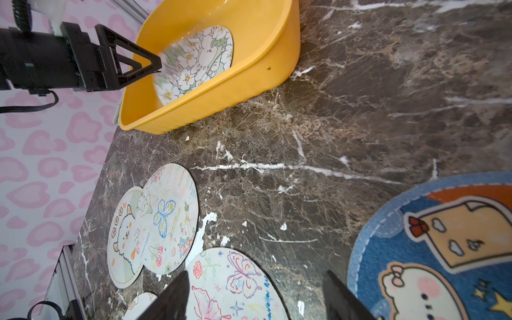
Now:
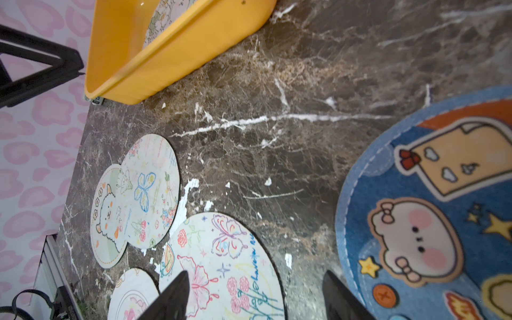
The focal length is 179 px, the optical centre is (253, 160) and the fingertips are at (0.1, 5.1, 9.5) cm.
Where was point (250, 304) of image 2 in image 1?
out of view
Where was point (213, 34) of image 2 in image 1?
[240, 89]
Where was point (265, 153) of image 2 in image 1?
[281, 198]
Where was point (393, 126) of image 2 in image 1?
[403, 193]
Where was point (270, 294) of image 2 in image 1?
out of view
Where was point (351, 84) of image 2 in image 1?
[363, 147]
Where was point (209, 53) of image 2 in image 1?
[234, 101]
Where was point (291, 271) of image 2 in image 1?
[303, 319]
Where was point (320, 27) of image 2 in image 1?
[336, 91]
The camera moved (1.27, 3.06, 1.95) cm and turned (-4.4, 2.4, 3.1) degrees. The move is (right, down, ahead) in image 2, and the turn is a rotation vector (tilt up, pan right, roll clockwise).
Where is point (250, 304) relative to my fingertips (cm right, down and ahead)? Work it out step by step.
Same point in image 1: out of view, so can't triangulate
Depth by eye ≈ 17.5 cm
Right of the camera ≈ -0.3 cm
Down from the camera ≈ 13.1 cm
Offset = (right, down, depth) − fingertips = (-0.3, 13.1, 17.5) − (0.1, 5.1, 9.5) = (-0.4, 8.0, 8.0) cm
Between the fingers? no
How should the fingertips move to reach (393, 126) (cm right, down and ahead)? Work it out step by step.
Same point in image 1: (403, 193)
Lens distortion: small, but non-square pixels can throw off triangulation
Depth by eye ≈ 13.2 cm
Right of the camera ≈ 10.3 cm
Down from the camera ≈ -2.3 cm
Offset = (right, down, depth) − fingertips = (10.3, -2.3, 13.2) − (0.1, 5.1, 9.5) = (10.2, -7.4, 3.7) cm
Between the fingers? no
